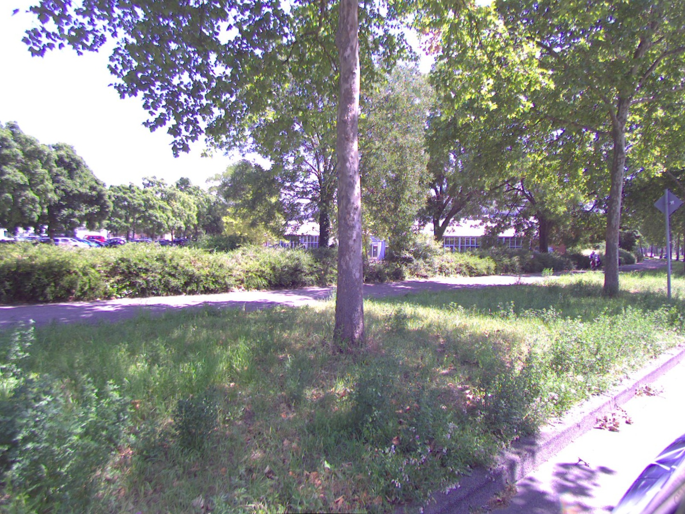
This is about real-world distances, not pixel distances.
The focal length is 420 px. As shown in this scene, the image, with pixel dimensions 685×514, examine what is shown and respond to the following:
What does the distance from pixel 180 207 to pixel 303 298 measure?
191 feet

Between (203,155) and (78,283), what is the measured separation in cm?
420

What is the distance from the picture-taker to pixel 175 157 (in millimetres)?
7149

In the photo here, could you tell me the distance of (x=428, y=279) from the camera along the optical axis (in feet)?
61.4

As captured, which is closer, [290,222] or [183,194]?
[290,222]

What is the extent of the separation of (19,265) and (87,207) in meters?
31.7

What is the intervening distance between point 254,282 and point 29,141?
25.3m

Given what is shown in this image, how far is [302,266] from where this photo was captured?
14241 millimetres

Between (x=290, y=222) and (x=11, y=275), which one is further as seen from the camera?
(x=290, y=222)

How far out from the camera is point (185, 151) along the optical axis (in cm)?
717

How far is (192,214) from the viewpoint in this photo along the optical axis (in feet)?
235

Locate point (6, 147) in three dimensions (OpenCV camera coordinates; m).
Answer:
(-21.72, -6.82, 26.41)

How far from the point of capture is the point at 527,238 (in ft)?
129

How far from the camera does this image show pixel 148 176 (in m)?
62.9

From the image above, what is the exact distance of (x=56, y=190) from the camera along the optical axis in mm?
33990

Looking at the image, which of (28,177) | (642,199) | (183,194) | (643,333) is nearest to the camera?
(643,333)

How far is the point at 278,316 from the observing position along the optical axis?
791 cm

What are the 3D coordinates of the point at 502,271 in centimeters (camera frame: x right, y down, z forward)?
(926, 81, 2506)

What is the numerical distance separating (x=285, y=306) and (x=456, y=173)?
19367 mm

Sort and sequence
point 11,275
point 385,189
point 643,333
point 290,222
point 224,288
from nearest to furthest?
point 643,333 → point 11,275 → point 224,288 → point 385,189 → point 290,222

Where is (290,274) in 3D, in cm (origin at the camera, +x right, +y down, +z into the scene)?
(-174, 57, 1409)

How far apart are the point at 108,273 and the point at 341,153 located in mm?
7865

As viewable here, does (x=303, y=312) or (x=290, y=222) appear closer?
(x=303, y=312)
